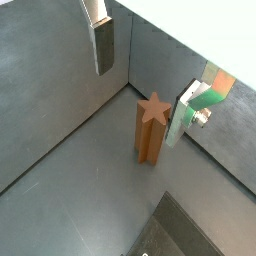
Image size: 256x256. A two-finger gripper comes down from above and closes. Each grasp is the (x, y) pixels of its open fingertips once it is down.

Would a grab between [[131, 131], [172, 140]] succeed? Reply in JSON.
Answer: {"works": true}

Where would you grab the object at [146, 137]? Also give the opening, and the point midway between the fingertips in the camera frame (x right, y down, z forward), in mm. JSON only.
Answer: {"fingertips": [[130, 116], [173, 128]], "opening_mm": 75, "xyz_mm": [45, -8, 268]}

